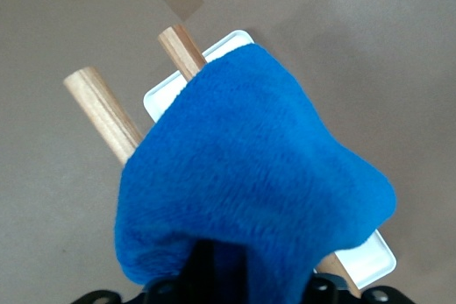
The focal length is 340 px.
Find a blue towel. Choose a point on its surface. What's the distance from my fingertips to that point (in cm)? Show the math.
Where the fingertips would meet: pixel (251, 258), depth ≈ 16.4 cm
Blue towel: pixel (241, 169), depth ≈ 12.0 cm
Forward = object depth - fingertip depth = 12.0 - 16.4 = -4.4 cm
Right of the fingertips ≈ -0.1 cm
Down from the fingertips ≈ -4.8 cm
Straight-line distance = √(forward² + right² + down²) = √((-4.4)² + (-0.1)² + (-4.8)²) = 6.5 cm
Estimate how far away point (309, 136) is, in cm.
12.9
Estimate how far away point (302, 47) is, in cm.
27.6
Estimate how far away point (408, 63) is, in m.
0.27
